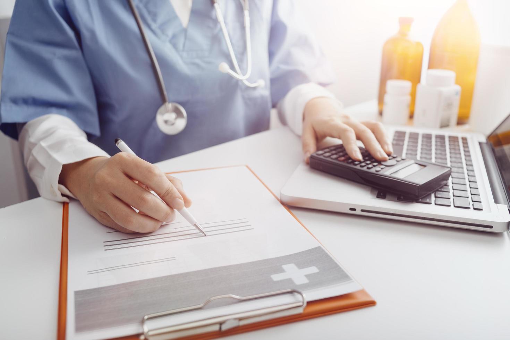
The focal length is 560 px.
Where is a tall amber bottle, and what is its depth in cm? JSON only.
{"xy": [401, 60], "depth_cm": 85.0}
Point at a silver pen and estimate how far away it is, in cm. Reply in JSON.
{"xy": [180, 211], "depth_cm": 51.4}
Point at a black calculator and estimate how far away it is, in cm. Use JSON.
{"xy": [383, 171], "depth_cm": 56.5}
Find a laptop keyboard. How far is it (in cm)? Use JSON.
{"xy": [444, 156], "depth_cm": 64.4}
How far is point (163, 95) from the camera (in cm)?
71.4
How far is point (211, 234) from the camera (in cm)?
51.1
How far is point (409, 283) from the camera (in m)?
0.462
